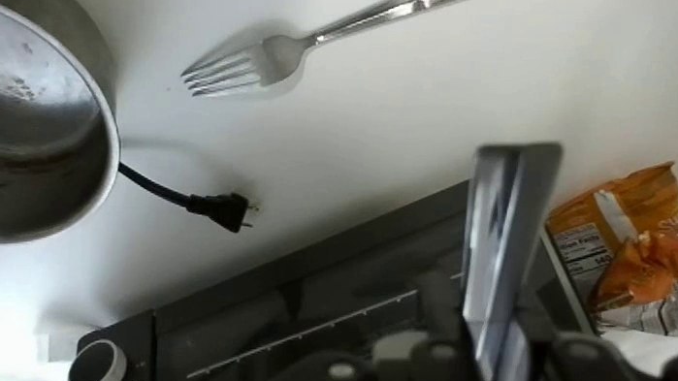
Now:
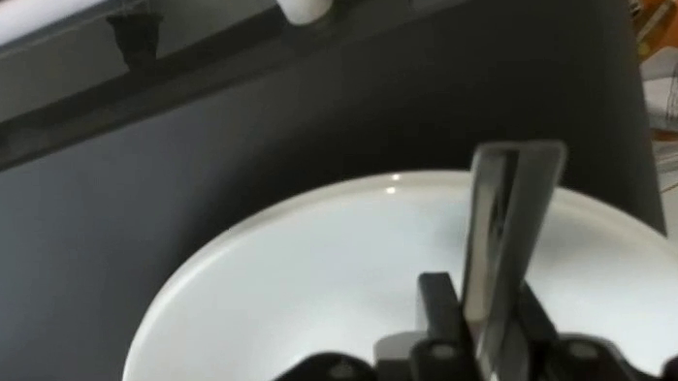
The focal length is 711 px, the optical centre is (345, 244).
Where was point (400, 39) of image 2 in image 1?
out of view
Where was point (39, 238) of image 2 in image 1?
out of view
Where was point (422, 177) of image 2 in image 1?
out of view
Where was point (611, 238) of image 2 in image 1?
out of view
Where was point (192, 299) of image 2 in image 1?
out of view
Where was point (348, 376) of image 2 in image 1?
on the gripper
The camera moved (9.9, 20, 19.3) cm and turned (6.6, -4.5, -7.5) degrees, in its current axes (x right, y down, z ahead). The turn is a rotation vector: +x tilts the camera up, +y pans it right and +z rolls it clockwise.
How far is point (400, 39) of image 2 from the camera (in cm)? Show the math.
Same point in image 1: out of view, so can't triangulate
Depth by eye: about 15.6 cm
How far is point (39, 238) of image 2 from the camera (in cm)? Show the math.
Same point in image 1: out of view, so can't triangulate
Depth by eye: about 19.0 cm
